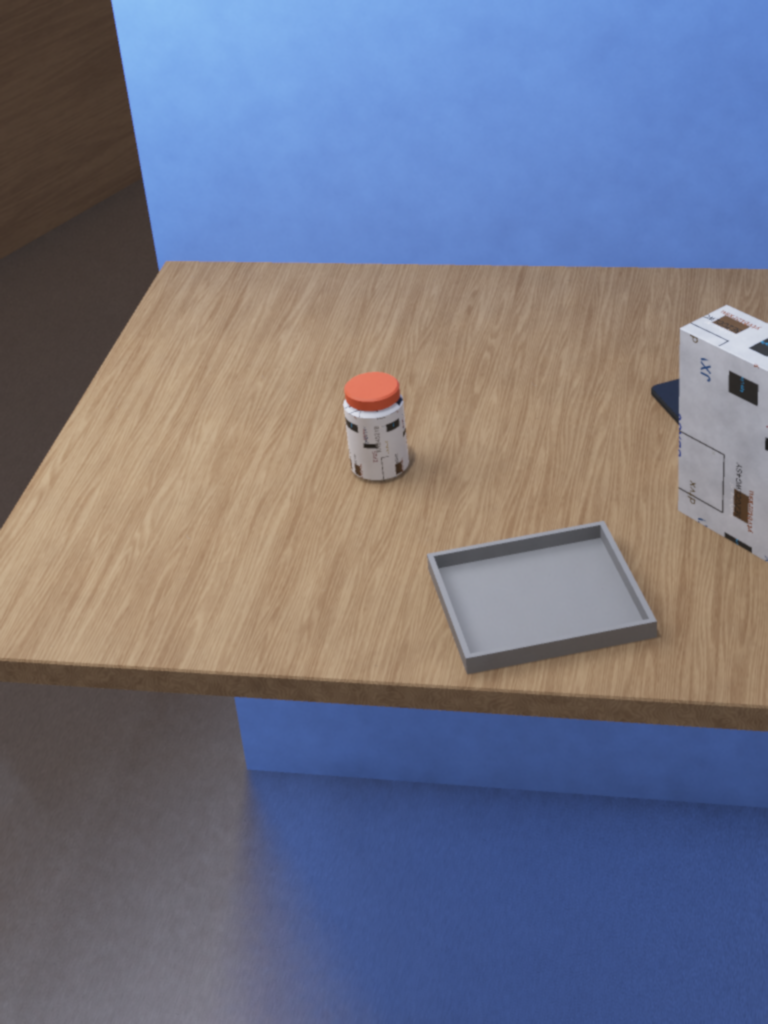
depth reading for pixel 683,483: 5.8 ft.
the jar at 375,426 distance to camera: 6.0 ft.
less depth (pixel 726,878 vs the tray at 539,597): The tray at 539,597.
closer to viewer pixel 536,837 vs pixel 416,342: Pixel 416,342.
